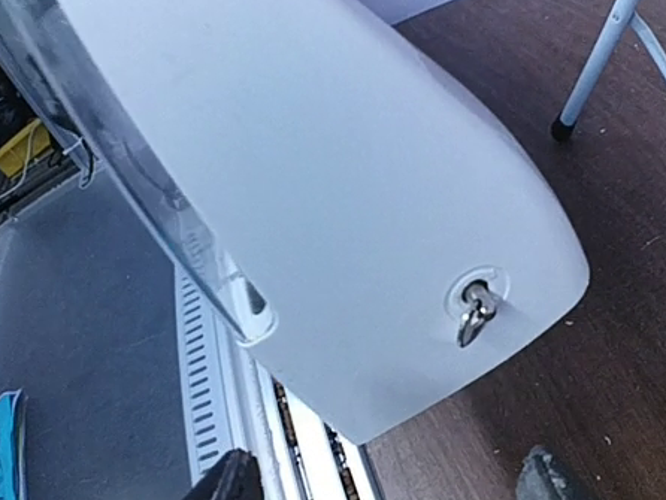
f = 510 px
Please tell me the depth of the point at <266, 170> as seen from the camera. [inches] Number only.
4.3
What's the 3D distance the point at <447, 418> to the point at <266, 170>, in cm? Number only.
24.8
